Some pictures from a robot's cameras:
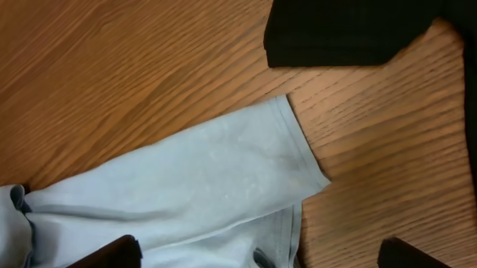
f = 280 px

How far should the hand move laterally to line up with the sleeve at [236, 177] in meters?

0.022 m left

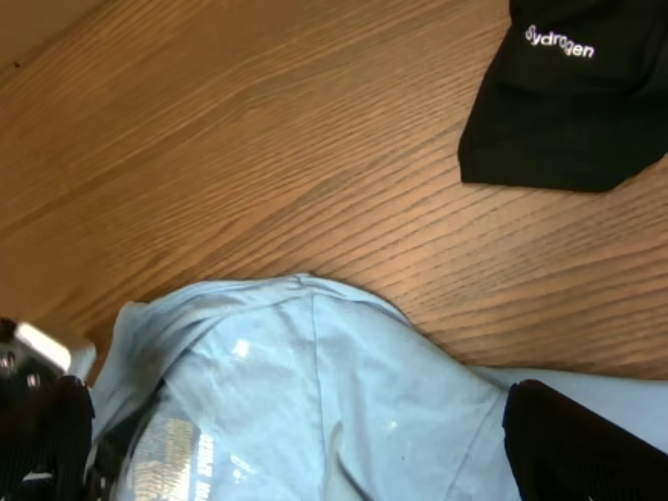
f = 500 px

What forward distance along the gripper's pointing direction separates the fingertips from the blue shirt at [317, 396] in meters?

0.217 m

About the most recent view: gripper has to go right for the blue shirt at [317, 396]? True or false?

true

